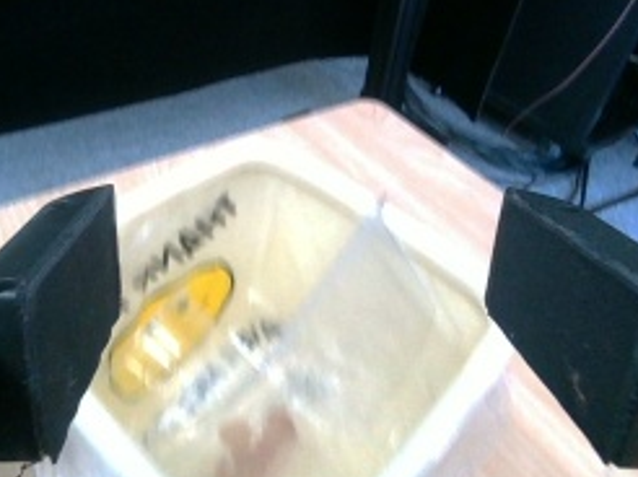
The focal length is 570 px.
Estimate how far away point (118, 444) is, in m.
0.172
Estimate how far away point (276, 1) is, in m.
1.437
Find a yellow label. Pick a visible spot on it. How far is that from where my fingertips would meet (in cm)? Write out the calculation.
Where the fingertips would meet: pixel (292, 232), depth ≈ 11.2 cm
Yellow label: pixel (172, 322), depth ≈ 30.8 cm
Ahead = object depth - fingertip depth = 30.8 - 11.2 = 19.6 cm
Right of the fingertips ≈ -5.0 cm
Down from the fingertips ≈ 6.1 cm
Straight-line distance = √(ahead² + right² + down²) = √(19.6² + (-5.0)² + 6.1²) = 21.1 cm
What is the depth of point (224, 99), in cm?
167.5
